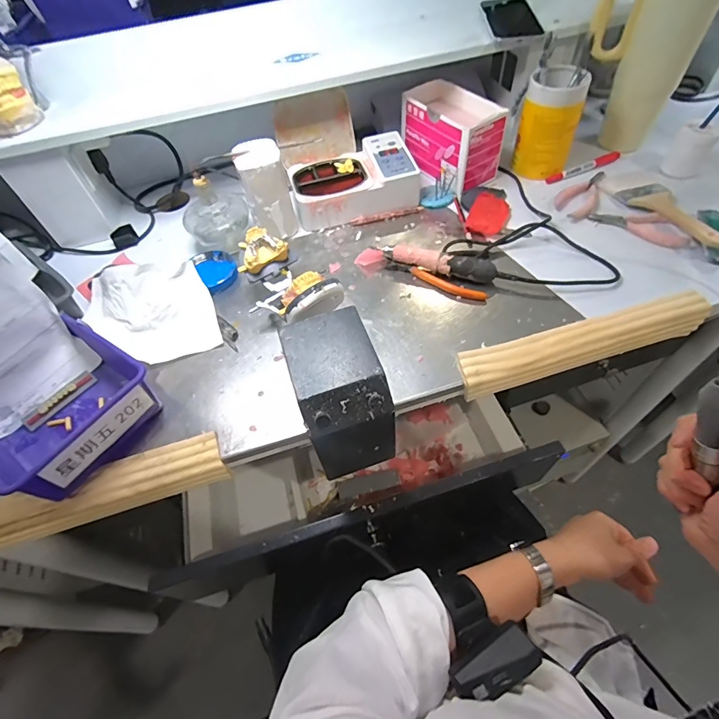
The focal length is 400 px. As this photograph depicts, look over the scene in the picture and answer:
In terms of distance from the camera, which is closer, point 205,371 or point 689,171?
point 205,371

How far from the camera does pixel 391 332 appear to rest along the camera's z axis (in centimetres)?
50.0

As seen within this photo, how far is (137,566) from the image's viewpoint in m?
0.666

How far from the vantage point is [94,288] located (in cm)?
53.7

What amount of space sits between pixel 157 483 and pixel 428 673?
0.987 ft

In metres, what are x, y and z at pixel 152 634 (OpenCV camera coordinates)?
(-0.521, 0.693, 1.016)

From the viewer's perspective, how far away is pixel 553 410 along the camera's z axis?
93.3 centimetres

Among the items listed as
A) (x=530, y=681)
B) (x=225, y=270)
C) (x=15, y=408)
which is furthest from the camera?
(x=225, y=270)

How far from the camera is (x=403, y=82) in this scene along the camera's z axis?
688 millimetres

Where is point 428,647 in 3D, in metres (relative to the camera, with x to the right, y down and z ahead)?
(0.057, 0.238, 0.333)

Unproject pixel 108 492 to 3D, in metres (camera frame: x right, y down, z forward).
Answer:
(-0.252, 0.134, 0.406)

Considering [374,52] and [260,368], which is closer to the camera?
[260,368]

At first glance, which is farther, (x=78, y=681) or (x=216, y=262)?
(x=78, y=681)

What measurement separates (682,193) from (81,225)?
93.0 cm

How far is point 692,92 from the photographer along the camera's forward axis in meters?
0.769

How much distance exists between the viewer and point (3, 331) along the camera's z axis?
443 millimetres

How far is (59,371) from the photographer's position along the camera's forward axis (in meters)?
0.485

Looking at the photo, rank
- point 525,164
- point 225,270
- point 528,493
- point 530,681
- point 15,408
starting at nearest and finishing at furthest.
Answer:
point 530,681 → point 15,408 → point 225,270 → point 525,164 → point 528,493

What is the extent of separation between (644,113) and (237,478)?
818 millimetres

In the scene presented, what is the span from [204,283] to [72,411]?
0.221 metres

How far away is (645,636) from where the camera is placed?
2.989 ft

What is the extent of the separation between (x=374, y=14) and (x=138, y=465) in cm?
71.6

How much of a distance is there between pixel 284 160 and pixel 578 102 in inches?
17.20
